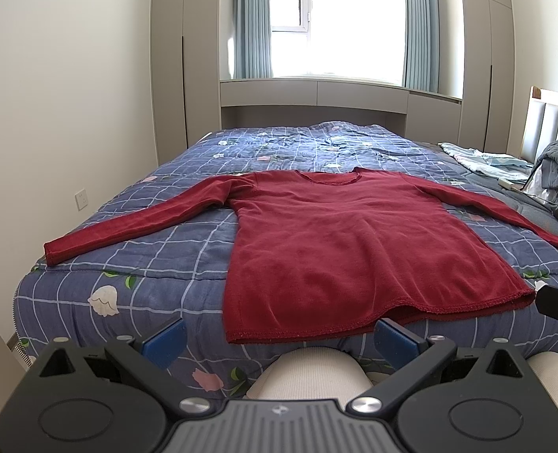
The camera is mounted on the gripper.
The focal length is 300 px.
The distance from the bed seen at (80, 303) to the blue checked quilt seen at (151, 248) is 5.4 inches.
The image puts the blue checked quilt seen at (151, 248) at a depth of 16.0 inches.
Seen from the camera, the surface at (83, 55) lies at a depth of 44.1 inches.
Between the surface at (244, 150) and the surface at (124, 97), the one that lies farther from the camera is the surface at (124, 97).
